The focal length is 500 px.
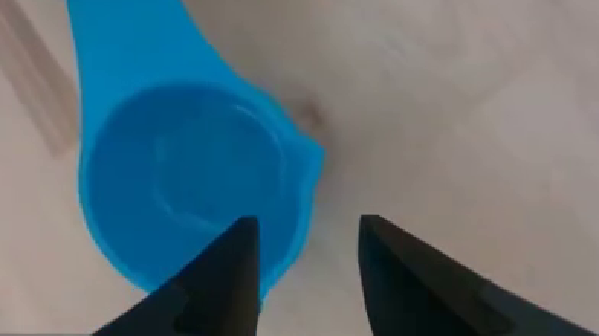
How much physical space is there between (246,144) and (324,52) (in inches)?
1.84

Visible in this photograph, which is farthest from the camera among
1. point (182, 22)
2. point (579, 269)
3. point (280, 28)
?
point (280, 28)

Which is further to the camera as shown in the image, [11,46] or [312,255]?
[11,46]

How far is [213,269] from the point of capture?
0.077m

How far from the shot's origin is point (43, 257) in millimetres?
220

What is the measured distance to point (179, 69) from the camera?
0.451ft

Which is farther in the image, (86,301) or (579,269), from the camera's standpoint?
(86,301)

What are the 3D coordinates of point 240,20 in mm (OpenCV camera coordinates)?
(-23, -57, 188)

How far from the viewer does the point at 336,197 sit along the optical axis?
0.600 feet

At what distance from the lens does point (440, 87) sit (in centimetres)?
17.1

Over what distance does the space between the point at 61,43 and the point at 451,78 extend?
16.4cm

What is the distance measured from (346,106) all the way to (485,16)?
0.177 feet

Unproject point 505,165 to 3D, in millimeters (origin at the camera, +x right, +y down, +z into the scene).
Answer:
(67, -1, 167)

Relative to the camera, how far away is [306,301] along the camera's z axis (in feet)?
0.618

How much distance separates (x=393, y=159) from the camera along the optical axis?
0.579 ft

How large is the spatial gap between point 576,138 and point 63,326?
21.9 cm

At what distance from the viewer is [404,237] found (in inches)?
3.75

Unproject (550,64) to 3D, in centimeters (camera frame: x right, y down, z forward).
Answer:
(7.9, -3.3, 16.2)

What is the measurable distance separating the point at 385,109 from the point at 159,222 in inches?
3.43

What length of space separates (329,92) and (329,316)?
0.083m

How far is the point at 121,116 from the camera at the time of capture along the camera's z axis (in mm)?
143

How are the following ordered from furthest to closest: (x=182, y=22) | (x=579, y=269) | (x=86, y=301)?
1. (x=86, y=301)
2. (x=579, y=269)
3. (x=182, y=22)

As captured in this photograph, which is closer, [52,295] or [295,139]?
[295,139]
